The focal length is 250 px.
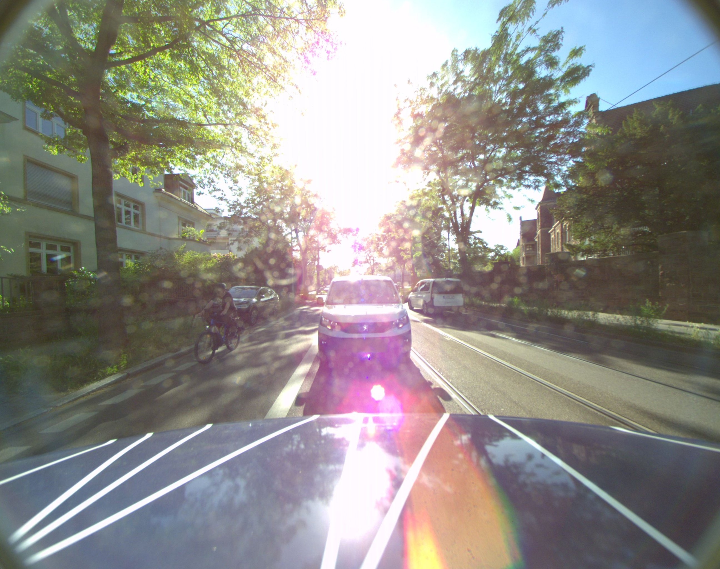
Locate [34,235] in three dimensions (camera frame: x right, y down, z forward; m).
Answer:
(-13.82, -2.20, 10.70)

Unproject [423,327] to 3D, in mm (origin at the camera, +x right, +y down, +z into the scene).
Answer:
(2372, 1531, 9720)

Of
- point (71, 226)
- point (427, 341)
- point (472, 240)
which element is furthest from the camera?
point (472, 240)

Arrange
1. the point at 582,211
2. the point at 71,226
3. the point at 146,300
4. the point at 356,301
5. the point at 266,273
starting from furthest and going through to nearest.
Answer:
the point at 266,273 > the point at 582,211 > the point at 71,226 > the point at 146,300 > the point at 356,301

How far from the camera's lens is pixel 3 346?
5980 mm

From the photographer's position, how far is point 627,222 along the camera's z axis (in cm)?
1363

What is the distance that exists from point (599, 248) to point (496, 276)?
20.6 ft

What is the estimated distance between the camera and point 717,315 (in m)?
7.14

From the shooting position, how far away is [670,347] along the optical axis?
225 inches

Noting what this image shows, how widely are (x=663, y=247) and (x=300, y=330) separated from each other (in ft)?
41.2

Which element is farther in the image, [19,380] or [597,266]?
[597,266]

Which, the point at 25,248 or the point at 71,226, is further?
the point at 71,226

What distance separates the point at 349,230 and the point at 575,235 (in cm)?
2582

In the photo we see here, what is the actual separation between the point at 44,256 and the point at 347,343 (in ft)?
51.1

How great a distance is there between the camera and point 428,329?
908 cm

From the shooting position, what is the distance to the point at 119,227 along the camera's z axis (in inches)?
574

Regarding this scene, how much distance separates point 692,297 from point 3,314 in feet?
61.5

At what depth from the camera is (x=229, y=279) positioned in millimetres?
21654

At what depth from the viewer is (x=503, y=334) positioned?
8299 mm

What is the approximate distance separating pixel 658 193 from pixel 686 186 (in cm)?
509

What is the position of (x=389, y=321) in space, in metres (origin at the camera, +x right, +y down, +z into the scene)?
(0.50, 0.61, 4.50)

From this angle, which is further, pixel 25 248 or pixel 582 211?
pixel 582 211

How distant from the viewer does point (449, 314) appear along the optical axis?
1057 cm
